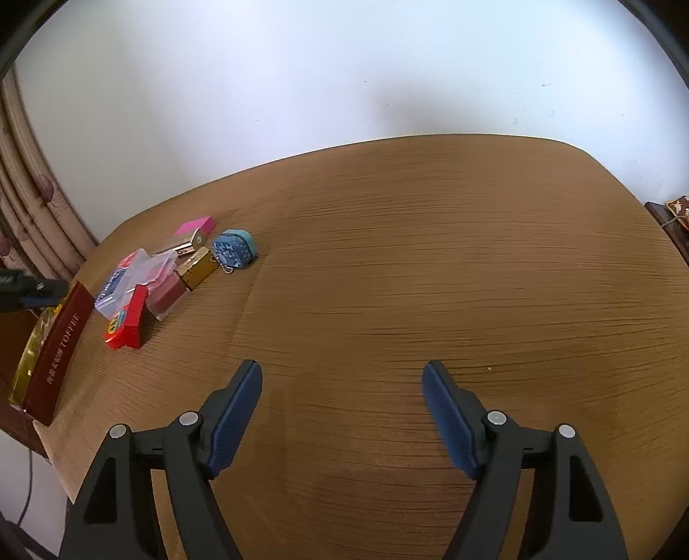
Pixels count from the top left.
<question>I'd like the distance from the camera to the surface at [503, 96]. In centimeters, please. Return JSON.</question>
<answer>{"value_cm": 36.7}</answer>
<question>Distance of the surface at [279, 123] from the lens (centimeters)? Return JSON.</question>
<answer>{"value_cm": 48.0}</answer>
<question>Pick the nearer of the surface at [307, 115] and the surface at [130, 172]. Return JSON.</question>
<answer>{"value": "surface at [307, 115]"}</answer>
<question>Find the depth of the surface at [374, 132]. In centimeters, please. Return JSON.</question>
<answer>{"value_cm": 47.8}</answer>
